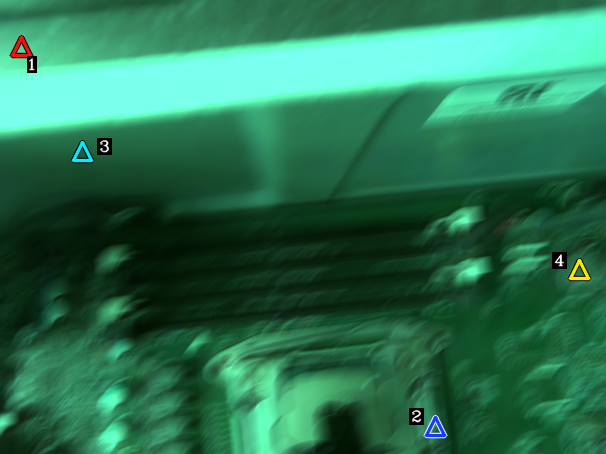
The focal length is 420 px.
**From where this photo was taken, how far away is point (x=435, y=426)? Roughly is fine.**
7 inches.

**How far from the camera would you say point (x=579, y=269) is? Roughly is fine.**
7 inches, roughly.

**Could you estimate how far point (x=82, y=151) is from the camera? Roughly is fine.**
4 inches, roughly.

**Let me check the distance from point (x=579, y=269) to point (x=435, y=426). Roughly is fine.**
Best guess: 4 inches.

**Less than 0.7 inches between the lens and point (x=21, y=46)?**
nope

